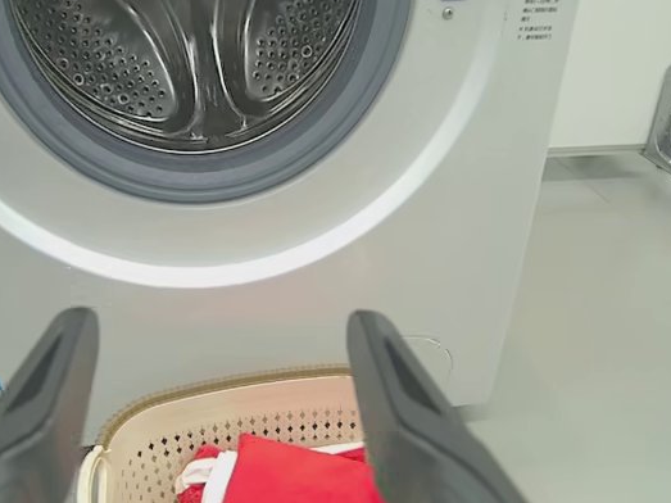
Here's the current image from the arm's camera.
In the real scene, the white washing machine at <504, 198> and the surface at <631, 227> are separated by 25.3 inches, point to point.
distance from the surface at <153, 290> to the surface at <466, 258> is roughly 10.9 inches
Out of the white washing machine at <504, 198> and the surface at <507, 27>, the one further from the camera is the white washing machine at <504, 198>.
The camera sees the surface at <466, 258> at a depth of 23.0 inches.
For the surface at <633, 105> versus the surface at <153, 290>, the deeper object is the surface at <633, 105>.
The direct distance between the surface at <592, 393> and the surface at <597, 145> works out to 24.3 inches.
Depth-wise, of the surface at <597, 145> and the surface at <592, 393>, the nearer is the surface at <592, 393>.
